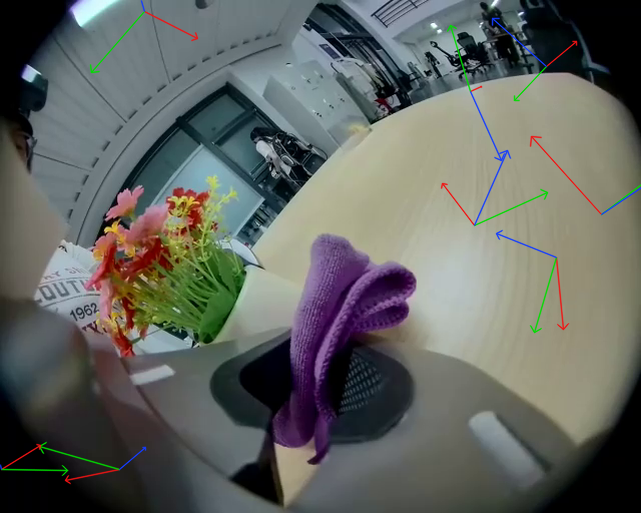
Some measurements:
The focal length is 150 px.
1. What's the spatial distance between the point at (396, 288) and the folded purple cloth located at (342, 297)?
36 millimetres.
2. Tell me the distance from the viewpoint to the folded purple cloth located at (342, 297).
78 millimetres.
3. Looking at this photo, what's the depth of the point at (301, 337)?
73 millimetres.
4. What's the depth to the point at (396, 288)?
86 millimetres.
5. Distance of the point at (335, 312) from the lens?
76 millimetres.
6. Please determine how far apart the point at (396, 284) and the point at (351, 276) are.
30 millimetres.
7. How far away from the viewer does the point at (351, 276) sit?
79 millimetres.
